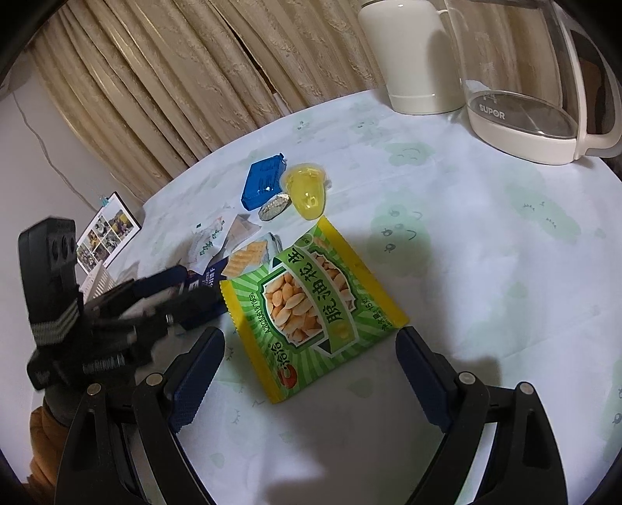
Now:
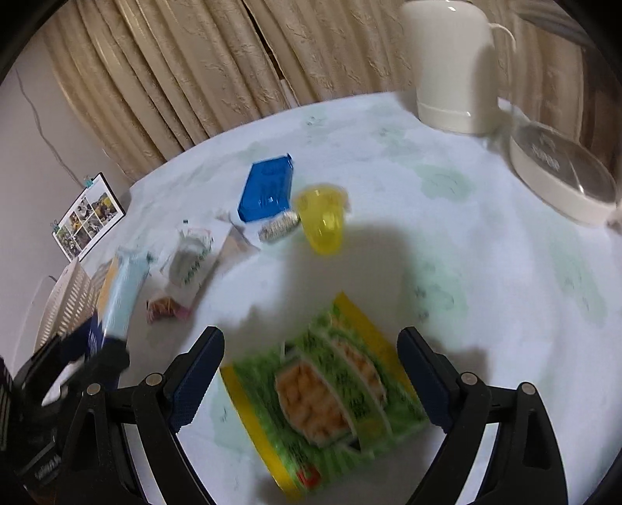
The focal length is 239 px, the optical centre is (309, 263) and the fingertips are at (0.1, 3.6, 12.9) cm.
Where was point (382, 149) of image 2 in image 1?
[359, 138]
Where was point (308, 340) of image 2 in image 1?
[291, 255]
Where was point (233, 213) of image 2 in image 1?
[238, 206]
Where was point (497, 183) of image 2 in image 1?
[455, 146]
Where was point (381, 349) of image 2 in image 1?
[353, 264]
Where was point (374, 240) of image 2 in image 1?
[350, 202]
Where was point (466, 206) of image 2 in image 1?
[426, 166]
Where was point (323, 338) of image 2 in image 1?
[304, 253]
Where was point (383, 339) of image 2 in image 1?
[355, 255]
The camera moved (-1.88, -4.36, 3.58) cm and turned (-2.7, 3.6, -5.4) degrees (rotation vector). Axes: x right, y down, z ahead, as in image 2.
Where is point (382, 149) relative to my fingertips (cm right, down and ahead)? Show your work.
Same point in image 1: (359, 138)
Lens distortion: significant, but it mostly cancels in the depth
Without the rotation = (359, 138) rotated by (2.7, -3.6, 5.4) degrees = (357, 130)
Disparity in x = 357 − 382 = -25 px
Pixels from centre = 357 − 309 = 48 px
Depth = (focal length × move right − pixels from centre × move ahead) / disparity = (239 × (-1.88) − 48 × 3.58) / (-25) = (-449.32 − 171.84) / (-25) = -621.16 / (-25) = 24.8 cm
Right of the camera ≈ 8.6 cm
Down from the camera ≈ -13.4 cm
Offset = (right, down, depth) − fingertips = (8.6, -13.4, 24.8) − (0.1, 3.6, 12.9) = (8.5, -17.0, 11.9) cm
Would the fingertips close on that exact spot? no
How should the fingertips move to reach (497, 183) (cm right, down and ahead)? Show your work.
Same point in image 1: (455, 146)
Lens distortion: too large to triangulate
Estimated depth ≈ 15.7 cm
Right of the camera ≈ 16.9 cm
Down from the camera ≈ -7.2 cm
Offset = (right, down, depth) − fingertips = (16.9, -7.2, 15.7) − (0.1, 3.6, 12.9) = (16.8, -10.8, 2.8) cm
Would the fingertips close on that exact spot? no
